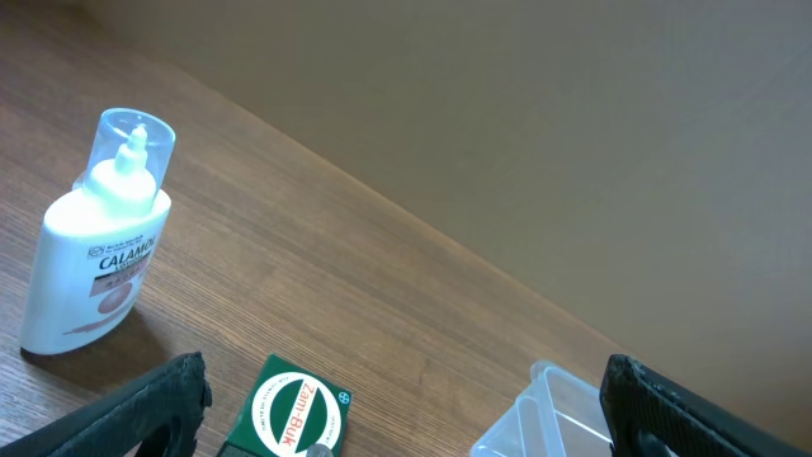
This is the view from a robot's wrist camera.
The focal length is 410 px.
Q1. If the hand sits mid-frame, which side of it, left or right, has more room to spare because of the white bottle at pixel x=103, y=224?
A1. right

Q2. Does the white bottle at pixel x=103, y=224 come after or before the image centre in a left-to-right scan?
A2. before

